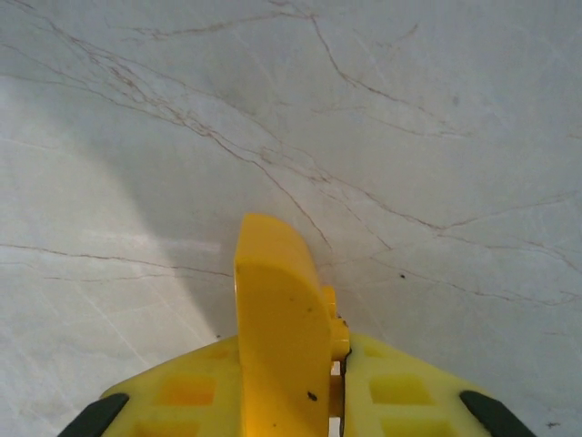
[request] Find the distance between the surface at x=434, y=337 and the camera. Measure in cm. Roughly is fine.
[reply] Close to 11 cm.
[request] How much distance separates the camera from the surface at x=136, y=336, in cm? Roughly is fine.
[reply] 11 cm from the camera.
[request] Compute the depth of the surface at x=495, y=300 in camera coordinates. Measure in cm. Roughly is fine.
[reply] Roughly 10 cm.
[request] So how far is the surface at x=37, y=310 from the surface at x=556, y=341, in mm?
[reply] Around 158 mm.
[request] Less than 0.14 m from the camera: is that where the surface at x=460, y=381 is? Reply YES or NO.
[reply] YES
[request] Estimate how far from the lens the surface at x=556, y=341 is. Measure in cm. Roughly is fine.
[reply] Approximately 10 cm.
